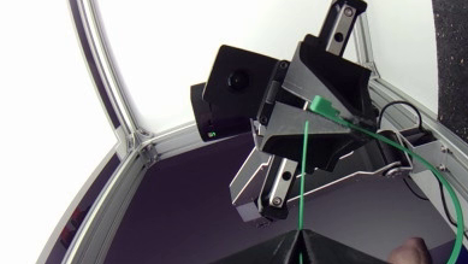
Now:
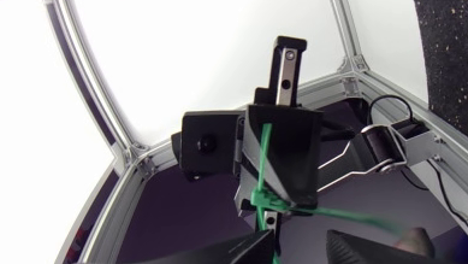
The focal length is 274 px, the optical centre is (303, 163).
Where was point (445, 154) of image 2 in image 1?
[450, 164]
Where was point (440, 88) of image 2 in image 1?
[451, 99]
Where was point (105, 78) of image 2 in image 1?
[116, 61]
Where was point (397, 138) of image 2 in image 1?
[405, 144]
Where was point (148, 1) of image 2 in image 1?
out of view
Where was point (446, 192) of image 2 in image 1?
[447, 203]
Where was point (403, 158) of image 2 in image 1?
[409, 164]
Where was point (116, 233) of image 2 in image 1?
[113, 216]
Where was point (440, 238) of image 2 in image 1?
[439, 249]
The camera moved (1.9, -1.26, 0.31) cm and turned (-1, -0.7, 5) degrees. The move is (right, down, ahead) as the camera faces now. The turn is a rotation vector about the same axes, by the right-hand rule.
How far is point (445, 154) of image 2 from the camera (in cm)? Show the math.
Same point in image 1: (450, 164)
Lens distortion: too large to triangulate
Depth by eye ~ 42.0 cm
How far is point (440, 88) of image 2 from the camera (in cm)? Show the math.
Same point in image 1: (451, 99)
Lens distortion: too large to triangulate
Depth by eye ~ 39.8 cm
